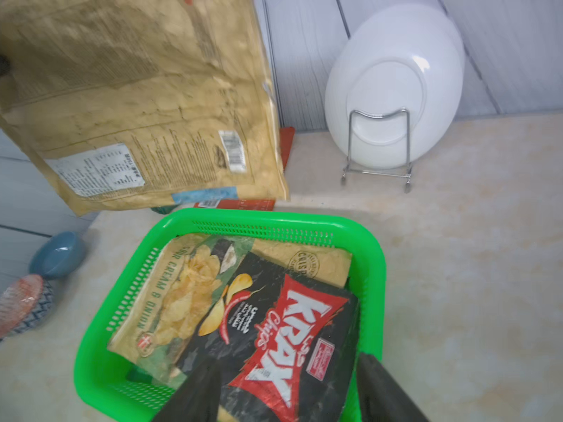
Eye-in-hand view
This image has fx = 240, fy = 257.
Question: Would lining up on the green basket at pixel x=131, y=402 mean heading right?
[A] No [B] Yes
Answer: [A]

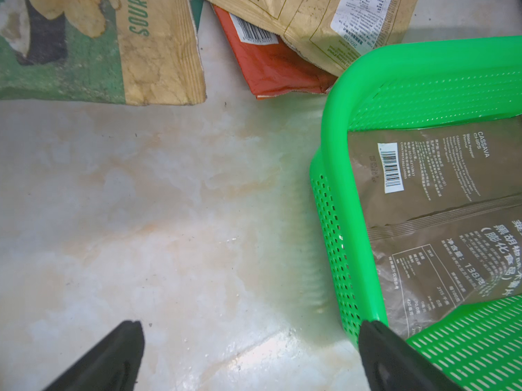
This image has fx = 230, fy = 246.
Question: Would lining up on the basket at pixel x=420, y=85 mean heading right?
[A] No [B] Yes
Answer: [B]

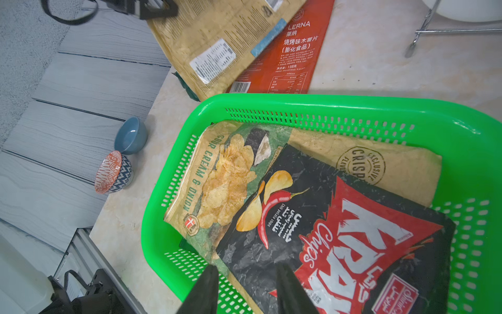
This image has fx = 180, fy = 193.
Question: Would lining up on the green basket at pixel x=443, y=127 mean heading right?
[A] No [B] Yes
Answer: [B]

